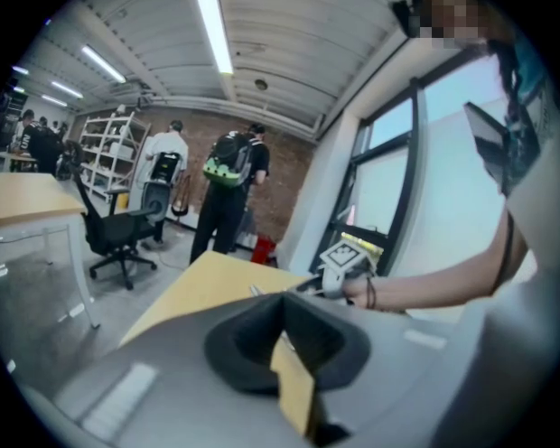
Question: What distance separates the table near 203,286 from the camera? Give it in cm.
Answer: approx. 35.0cm

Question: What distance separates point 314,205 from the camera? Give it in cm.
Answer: approx. 161.3cm

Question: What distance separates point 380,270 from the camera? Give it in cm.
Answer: approx. 70.3cm

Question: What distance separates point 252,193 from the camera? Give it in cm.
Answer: approx. 268.3cm

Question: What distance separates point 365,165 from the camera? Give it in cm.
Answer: approx. 143.8cm

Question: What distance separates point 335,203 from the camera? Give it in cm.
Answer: approx. 163.9cm

